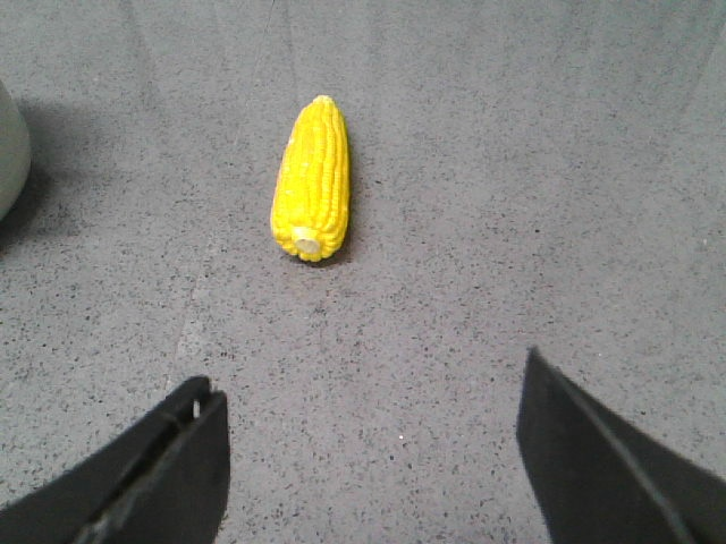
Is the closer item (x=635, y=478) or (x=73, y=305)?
(x=635, y=478)

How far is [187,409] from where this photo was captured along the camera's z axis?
9.7 cm

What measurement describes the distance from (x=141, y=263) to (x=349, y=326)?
155mm

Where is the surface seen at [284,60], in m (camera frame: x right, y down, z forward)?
(-0.078, -0.205, 0.581)

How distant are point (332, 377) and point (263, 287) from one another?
84 mm

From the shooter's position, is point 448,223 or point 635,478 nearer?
point 635,478

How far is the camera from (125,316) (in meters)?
0.356

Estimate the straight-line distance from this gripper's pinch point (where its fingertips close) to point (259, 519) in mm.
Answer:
189

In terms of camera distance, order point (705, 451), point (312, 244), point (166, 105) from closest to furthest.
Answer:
point (705, 451) → point (312, 244) → point (166, 105)

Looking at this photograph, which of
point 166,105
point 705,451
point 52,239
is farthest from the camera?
point 166,105

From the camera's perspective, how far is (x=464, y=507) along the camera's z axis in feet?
0.901

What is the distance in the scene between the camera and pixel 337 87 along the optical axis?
54.4 centimetres

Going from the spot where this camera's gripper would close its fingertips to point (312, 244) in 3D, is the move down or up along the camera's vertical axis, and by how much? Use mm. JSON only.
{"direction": "up", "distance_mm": 41}

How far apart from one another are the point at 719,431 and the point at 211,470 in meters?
0.298

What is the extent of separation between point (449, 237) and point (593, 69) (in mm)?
289

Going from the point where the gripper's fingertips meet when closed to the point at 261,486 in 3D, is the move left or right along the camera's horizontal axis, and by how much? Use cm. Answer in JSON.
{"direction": "left", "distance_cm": 5.2}

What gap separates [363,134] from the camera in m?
0.492

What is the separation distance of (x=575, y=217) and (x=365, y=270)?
6.46 inches

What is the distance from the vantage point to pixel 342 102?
0.527 metres

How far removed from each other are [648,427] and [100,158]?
0.443m

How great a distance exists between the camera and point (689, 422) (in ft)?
0.996

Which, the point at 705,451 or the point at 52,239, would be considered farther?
the point at 52,239

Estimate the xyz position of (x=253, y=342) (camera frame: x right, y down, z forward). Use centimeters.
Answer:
(-6.5, 5.1, 34.2)

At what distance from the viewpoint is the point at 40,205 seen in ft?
1.405

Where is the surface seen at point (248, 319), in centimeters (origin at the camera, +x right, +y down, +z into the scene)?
(-7.0, 3.8, 35.4)

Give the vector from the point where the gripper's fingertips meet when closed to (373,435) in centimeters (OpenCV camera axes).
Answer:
(0.5, 6.3, 18.3)

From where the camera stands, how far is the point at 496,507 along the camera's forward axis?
0.900 ft
